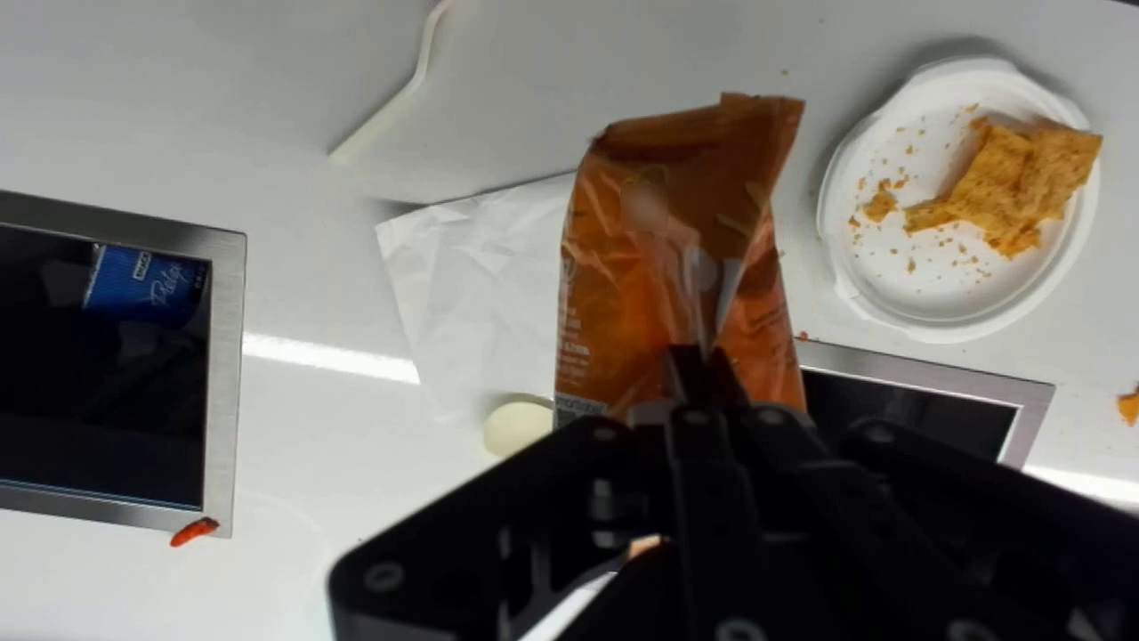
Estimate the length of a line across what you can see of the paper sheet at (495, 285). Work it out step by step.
Physical span ≈ 11.4 cm
Edge pixels: (473, 197), (523, 393)
Span in the image = sqrt((523 - 473)^2 + (393 - 197)^2) = 202 px
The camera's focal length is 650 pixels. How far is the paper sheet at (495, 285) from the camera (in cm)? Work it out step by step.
Distance from the camera = focal length * physical span / span in the image = 650 * 11.4 / 202 = 36.7 cm
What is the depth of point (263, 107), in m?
0.33
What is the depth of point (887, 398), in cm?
39.0
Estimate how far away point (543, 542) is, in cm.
10.5
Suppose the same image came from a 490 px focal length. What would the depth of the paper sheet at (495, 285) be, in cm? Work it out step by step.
Distance from the camera = focal length * physical span / span in the image = 490 * 11.4 / 202 = 27.7 cm
